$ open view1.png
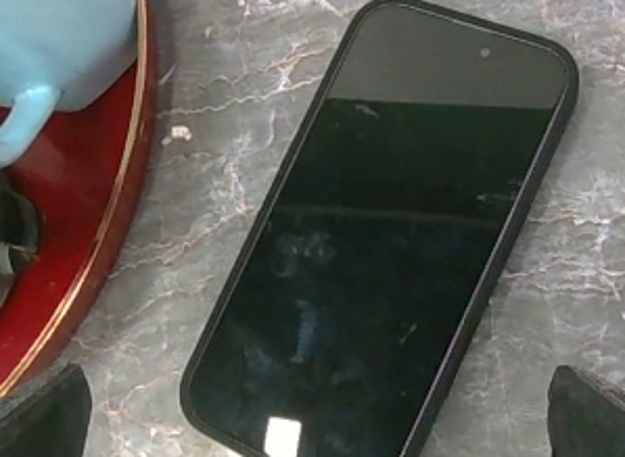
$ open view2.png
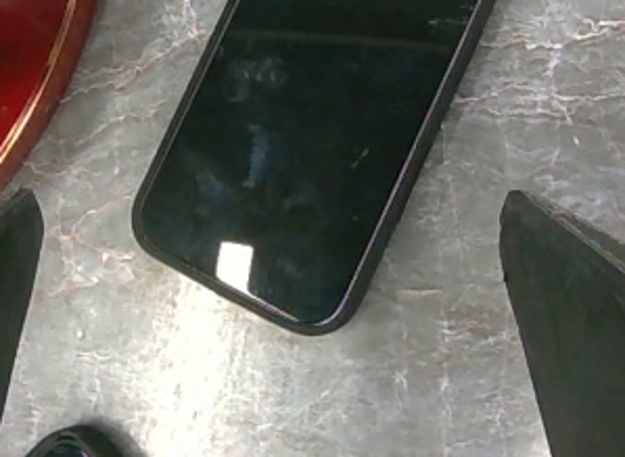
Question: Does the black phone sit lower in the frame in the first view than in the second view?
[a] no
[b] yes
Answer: b

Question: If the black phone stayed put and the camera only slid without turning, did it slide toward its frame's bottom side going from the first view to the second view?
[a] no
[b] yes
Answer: b

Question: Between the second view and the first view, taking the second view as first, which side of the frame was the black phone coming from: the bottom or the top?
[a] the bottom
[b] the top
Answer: b

